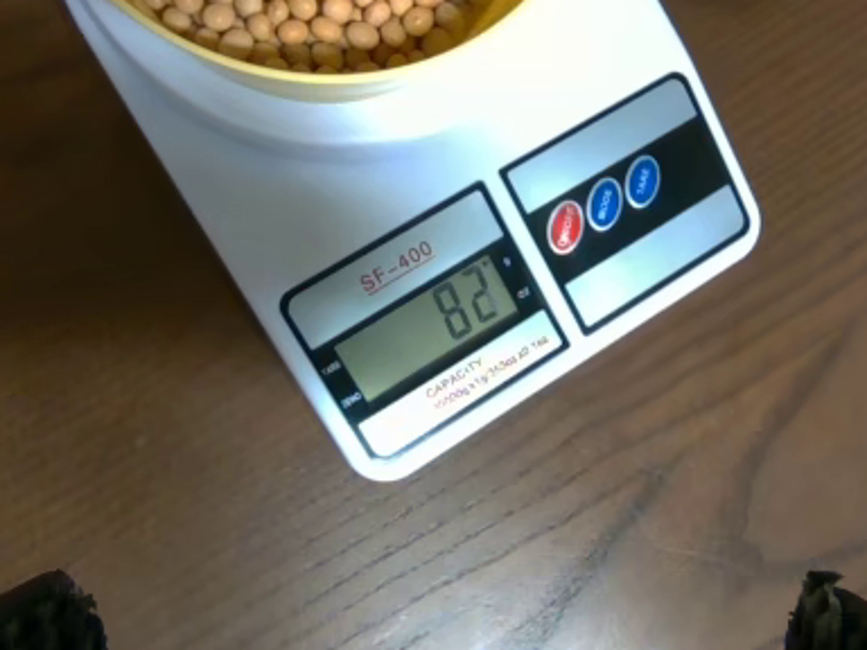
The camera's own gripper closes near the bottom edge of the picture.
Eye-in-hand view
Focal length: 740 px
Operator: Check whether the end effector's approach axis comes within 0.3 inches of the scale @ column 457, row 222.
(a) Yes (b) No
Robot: b
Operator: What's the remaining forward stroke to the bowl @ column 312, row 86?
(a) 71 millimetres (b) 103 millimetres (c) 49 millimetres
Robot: b
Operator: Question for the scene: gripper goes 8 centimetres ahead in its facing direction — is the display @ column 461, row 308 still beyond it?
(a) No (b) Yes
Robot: b
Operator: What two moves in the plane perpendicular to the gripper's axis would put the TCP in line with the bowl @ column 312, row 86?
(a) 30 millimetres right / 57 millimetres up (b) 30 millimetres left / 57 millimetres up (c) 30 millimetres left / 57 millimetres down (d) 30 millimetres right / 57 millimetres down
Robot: b
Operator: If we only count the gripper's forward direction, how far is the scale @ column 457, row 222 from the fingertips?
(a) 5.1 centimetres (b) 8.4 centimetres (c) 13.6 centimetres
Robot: c
